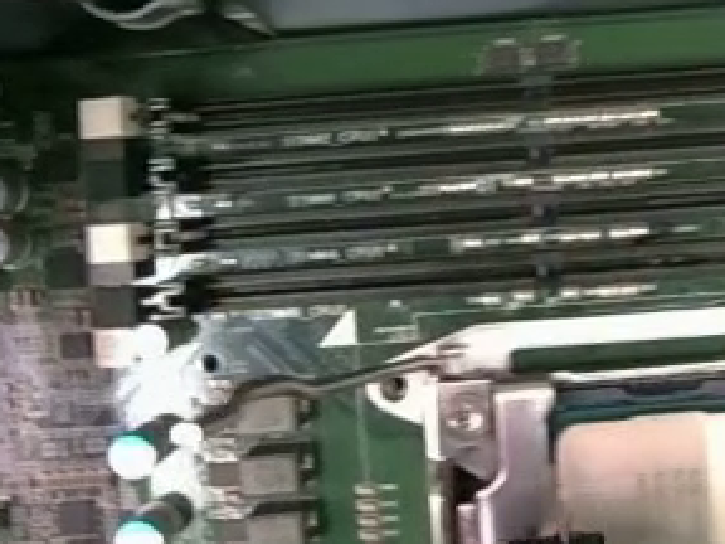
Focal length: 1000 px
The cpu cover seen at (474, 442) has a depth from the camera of 6.9 inches.
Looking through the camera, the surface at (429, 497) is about 7.1 inches away.
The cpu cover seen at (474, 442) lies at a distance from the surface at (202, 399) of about 1.9 inches.
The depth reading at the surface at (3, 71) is 7.3 inches.
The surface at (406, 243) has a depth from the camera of 6.9 inches.
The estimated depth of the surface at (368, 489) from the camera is 7.2 inches.
